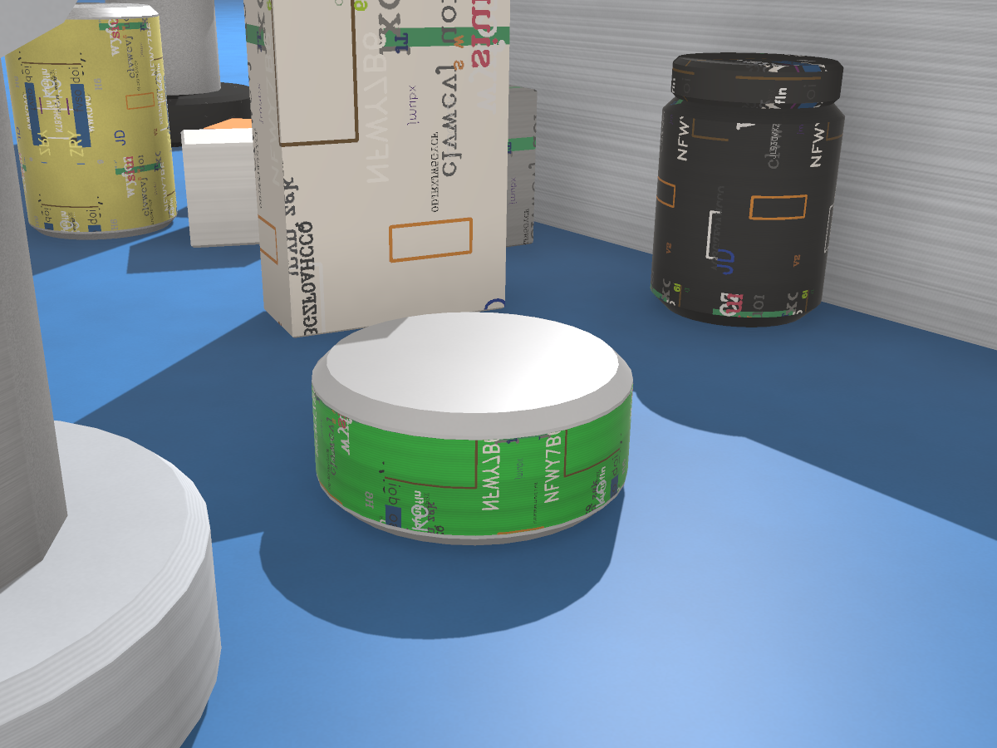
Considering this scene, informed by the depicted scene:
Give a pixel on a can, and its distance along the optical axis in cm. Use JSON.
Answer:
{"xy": [95, 125], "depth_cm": 51.5}

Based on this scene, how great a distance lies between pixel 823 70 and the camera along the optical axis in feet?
1.28

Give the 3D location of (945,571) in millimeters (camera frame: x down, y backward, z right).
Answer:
(47, -253, 106)

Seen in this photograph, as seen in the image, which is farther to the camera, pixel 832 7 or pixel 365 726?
pixel 832 7

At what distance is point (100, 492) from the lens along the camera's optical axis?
0.687 feet

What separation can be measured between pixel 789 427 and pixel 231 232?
1.007ft

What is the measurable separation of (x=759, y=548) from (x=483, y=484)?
7.0cm

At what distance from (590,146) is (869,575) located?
33.7cm

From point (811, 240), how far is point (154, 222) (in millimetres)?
327

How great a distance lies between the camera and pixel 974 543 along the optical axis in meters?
0.27

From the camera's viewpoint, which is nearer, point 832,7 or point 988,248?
point 988,248

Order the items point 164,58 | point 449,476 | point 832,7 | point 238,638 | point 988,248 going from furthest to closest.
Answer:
point 164,58
point 832,7
point 988,248
point 449,476
point 238,638

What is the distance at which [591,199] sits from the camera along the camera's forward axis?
55.1 centimetres

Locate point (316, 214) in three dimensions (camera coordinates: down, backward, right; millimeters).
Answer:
(-58, -390, -66)

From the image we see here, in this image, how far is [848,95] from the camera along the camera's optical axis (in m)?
0.42

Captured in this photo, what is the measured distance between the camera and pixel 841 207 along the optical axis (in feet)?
1.44

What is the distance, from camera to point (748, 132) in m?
0.39

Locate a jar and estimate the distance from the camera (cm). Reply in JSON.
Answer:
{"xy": [746, 187], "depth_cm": 39.7}

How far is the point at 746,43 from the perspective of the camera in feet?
1.50
